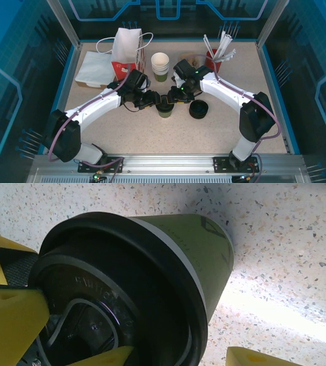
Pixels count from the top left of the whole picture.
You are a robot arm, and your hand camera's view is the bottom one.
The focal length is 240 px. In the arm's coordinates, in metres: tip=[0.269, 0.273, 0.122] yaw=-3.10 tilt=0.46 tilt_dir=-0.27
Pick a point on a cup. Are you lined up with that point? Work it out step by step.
Cup: pixel (189, 249)
Spot straight below the gripper: (181, 358)
Error right in the picture ≈ -0.007 m (measured in the arm's xy plane; from this camera angle, the point appears right of the landing spot)
Error up in the picture ≈ 0.036 m
Picture right, in the arm's axes = (cos(yaw), sin(yaw)) = (cos(-3.10), sin(-3.10)) = (-0.999, -0.042)
Picture up, in the arm's axes = (-sin(yaw), cos(yaw)) = (0.042, -0.999)
Move = error right · picture right + error up · picture up = -0.007 · (-0.999, -0.042) + 0.036 · (0.042, -0.999) = (0.009, -0.036) m
Target = tip + move = (0.269, 0.273) + (0.009, -0.036) = (0.278, 0.237) m
Distance to move = √(0.009² + (-0.036)²) = 0.037 m
Lined up (within 0.02 m)? 0.037 ≥ 0.02, so no
